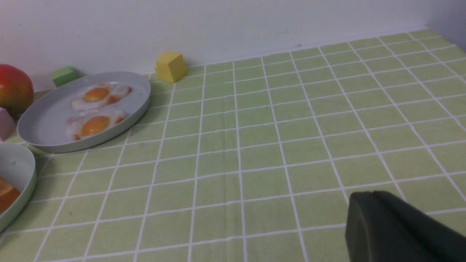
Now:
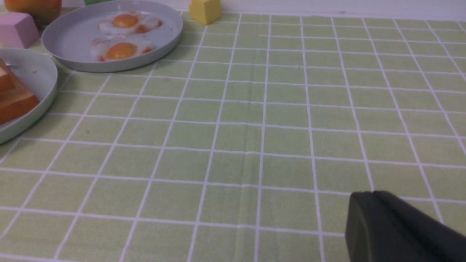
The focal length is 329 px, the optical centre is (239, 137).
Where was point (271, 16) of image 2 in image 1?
[233, 62]
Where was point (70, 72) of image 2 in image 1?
[49, 156]
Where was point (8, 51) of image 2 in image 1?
out of view
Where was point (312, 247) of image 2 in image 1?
out of view
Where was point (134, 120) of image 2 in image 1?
[115, 193]
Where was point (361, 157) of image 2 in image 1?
[337, 185]
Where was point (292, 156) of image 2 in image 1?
[272, 197]
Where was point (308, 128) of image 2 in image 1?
[283, 165]
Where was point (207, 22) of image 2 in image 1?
[175, 80]
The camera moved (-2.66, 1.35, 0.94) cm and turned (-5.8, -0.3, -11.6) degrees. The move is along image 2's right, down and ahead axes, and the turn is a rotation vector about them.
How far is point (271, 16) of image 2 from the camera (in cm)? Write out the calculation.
In image 1: (233, 62)
Lens distortion: small
Corrected for the turn = (233, 62) rotated by (5.8, 0.3, 11.6) degrees = (254, 27)
Shift in x = 254 - 271 = -17 px
Pixels from centre = 254 - 239 = 15 px
Depth = (focal length * move right - pixels from centre * move ahead) / shift = (329 * (-2.66) - 15 * 0.94) / (-17) = (-875.14 - 14.1) / (-17) = -889.24 / (-17) = 52.3 cm
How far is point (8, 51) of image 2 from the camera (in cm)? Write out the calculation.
In image 1: out of view, so can't triangulate
Depth by eye ~ 41.8 cm
